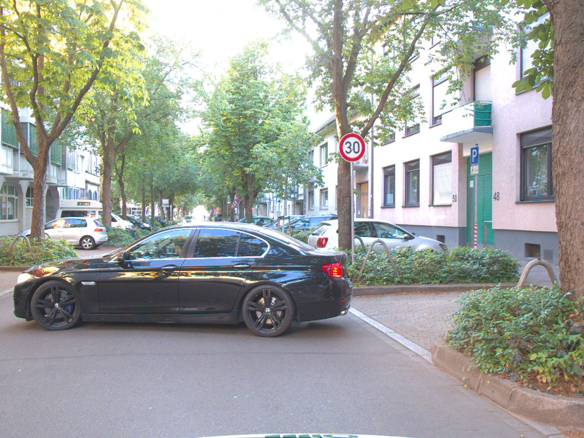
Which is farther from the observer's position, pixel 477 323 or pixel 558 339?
pixel 477 323

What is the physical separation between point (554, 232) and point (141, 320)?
467 inches

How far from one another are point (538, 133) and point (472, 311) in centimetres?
1192

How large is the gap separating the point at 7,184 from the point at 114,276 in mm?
28595

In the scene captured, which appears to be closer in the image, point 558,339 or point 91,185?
point 558,339

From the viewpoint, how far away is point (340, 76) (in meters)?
12.3

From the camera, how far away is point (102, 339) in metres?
7.33

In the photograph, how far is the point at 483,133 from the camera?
1879 centimetres

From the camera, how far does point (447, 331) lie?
793 centimetres

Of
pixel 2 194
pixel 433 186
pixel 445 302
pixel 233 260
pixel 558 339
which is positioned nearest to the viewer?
pixel 558 339

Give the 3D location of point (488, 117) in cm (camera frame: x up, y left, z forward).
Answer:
(305, -620, 1870)

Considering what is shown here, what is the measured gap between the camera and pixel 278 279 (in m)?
7.58

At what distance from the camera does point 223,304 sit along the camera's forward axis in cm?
768

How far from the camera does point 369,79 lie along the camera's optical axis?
49.1 feet

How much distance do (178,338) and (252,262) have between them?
1320 millimetres

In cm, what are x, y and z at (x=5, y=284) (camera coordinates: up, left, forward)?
(-145, 666, 1360)

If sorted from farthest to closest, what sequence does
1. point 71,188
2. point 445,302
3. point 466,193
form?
point 71,188, point 466,193, point 445,302

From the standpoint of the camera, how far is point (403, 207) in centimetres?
2716

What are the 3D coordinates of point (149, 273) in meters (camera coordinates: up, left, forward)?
(-0.69, 1.89, 7.83)

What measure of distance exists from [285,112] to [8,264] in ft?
83.0

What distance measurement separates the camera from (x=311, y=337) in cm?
764

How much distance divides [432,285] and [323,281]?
5.02 m

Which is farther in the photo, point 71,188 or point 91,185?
point 91,185
